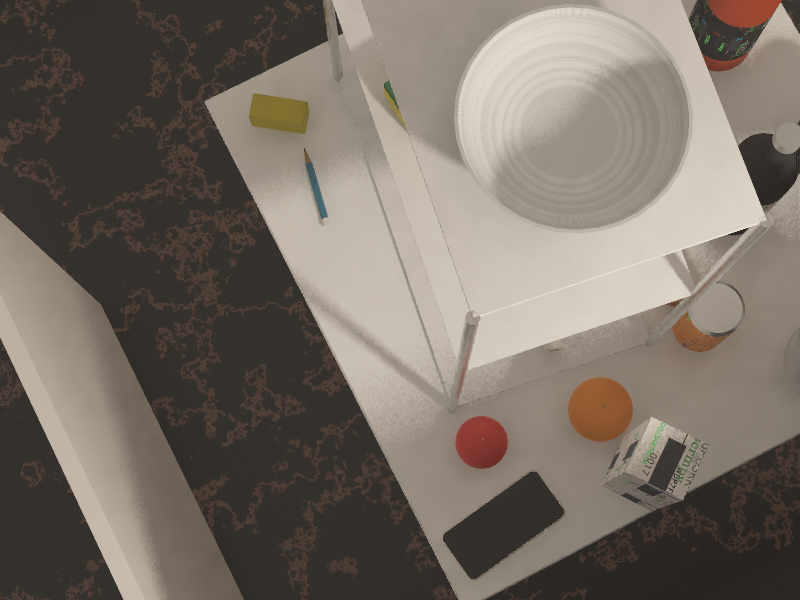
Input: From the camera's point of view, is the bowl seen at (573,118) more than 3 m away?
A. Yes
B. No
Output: B
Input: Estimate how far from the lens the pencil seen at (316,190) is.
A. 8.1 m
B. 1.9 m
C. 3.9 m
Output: B
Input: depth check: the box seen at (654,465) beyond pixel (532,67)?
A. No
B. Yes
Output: B
